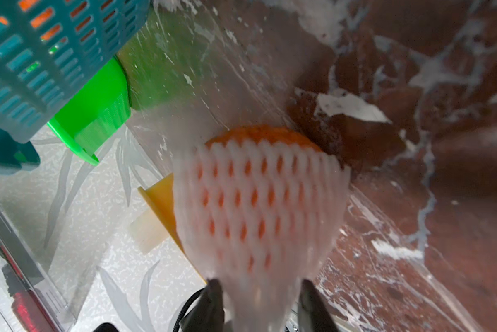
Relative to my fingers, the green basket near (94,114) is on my left.
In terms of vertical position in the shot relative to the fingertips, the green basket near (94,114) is further up.
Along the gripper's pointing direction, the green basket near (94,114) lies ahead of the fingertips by 23.8 cm.
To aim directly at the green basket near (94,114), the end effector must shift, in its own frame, down.
